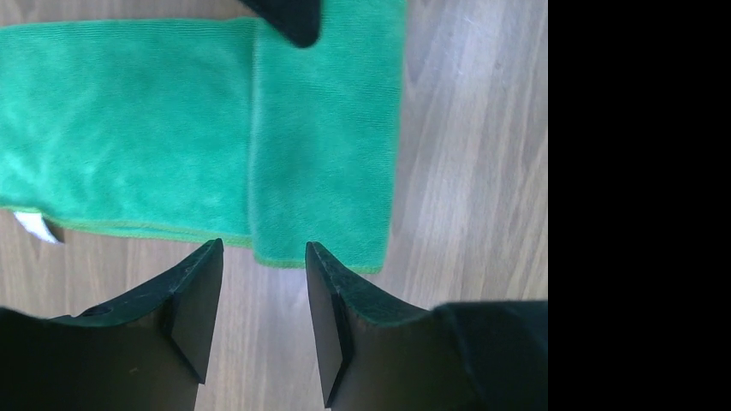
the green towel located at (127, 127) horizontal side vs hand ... left
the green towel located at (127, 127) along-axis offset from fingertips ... 11.7 cm
